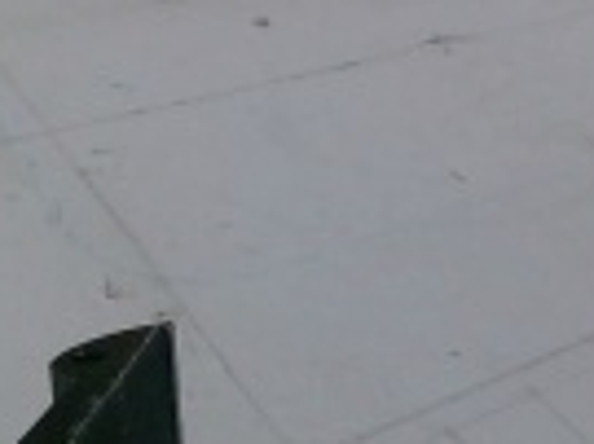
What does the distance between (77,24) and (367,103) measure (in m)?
0.097

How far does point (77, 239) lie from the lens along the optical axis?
0.214 m

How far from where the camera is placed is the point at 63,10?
0.313 m

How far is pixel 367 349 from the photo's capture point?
0.605 feet

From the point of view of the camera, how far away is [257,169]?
239 mm

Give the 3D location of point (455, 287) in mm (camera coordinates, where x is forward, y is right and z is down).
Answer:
(200, 34, 14)

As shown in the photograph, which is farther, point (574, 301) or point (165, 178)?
point (165, 178)

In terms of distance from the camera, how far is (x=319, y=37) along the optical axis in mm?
302

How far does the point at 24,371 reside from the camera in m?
0.179

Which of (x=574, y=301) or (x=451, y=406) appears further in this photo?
(x=574, y=301)

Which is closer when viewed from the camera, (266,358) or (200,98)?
(266,358)

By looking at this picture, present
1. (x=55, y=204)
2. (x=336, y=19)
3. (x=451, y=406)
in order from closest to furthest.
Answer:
(x=451, y=406), (x=55, y=204), (x=336, y=19)

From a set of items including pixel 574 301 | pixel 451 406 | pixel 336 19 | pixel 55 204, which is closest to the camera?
pixel 451 406

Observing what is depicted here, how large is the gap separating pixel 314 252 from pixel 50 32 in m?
0.133

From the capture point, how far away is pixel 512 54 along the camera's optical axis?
29.6cm

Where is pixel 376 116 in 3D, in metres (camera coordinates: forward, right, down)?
(0.261, 0.022, -0.028)

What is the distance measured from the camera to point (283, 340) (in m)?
0.186

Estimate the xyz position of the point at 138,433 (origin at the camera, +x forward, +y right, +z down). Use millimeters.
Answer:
(91, -15, 20)

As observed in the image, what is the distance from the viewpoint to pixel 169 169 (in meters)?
0.238

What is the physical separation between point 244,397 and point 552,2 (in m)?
0.215

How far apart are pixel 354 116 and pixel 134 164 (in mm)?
60

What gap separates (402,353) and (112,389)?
0.342 feet
